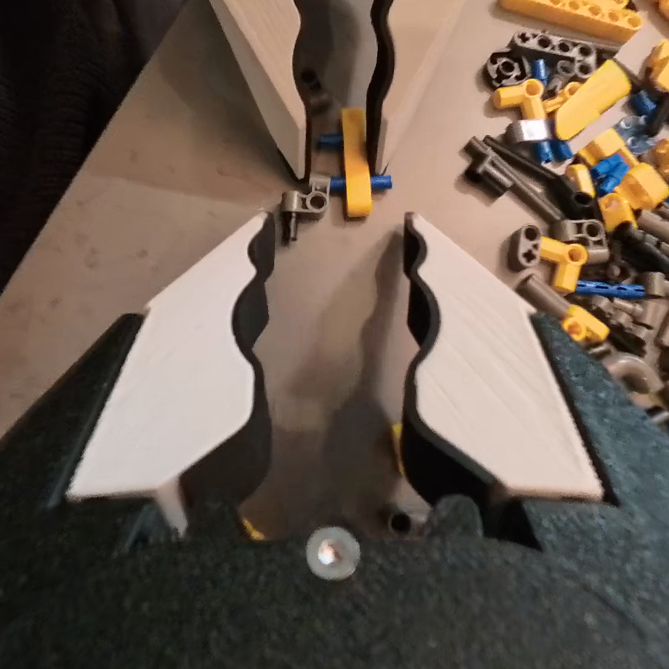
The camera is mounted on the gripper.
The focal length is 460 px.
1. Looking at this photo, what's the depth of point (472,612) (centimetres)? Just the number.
5.2
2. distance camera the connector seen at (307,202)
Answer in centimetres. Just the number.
14.7
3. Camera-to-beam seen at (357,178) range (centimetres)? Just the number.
14.8
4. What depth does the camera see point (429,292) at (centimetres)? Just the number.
10.0
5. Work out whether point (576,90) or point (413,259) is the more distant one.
point (576,90)
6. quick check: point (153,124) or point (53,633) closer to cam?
point (53,633)
